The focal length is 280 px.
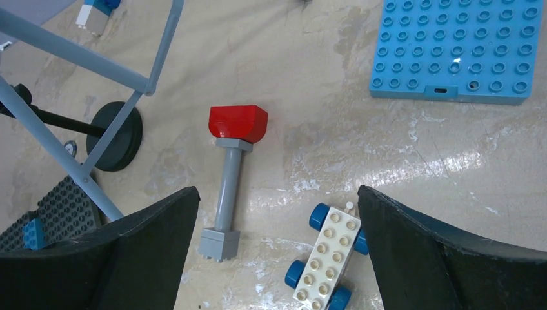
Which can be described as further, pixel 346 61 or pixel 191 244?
pixel 191 244

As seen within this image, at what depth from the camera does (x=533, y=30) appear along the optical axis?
0.738 ft

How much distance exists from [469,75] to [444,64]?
0.92 inches

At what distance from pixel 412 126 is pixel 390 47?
0.08 metres

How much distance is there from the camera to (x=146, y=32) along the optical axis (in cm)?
46.7

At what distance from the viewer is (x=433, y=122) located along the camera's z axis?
26.5 centimetres

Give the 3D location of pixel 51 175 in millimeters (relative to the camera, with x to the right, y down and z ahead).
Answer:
(-423, 31, 516)

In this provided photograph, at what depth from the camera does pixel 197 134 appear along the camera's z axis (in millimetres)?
384

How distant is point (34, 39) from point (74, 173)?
12.6 cm

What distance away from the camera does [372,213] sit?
0.409ft

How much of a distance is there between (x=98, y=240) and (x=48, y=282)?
0.83 inches

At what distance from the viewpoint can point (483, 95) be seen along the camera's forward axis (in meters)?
0.24

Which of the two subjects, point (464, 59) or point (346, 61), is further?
point (346, 61)

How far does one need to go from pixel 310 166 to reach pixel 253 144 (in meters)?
0.08

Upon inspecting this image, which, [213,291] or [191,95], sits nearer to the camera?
[213,291]

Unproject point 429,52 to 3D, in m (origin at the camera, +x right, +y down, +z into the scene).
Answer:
(0.140, -0.099, 0.259)

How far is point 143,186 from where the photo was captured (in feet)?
1.35

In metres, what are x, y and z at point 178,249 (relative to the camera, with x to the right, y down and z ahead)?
(-0.042, 0.038, 0.117)

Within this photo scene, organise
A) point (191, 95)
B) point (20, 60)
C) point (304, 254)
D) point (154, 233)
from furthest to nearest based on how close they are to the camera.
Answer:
point (20, 60) > point (191, 95) > point (304, 254) > point (154, 233)

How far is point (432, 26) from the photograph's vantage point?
26.1cm

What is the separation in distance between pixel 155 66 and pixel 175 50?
0.376ft

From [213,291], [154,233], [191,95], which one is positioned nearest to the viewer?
[154,233]

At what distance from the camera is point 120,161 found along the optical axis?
0.42 metres
